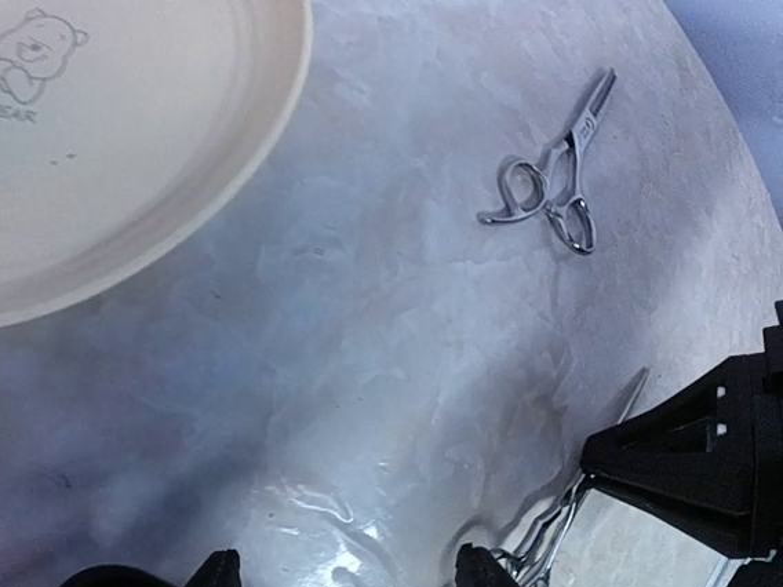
At which pixel can you see the cream round plate, and how far away, in cm? Not visible? Then just say 'N/A'.
<109, 178>, 13.3 cm
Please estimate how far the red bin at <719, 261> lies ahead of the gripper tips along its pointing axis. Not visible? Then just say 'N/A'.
N/A
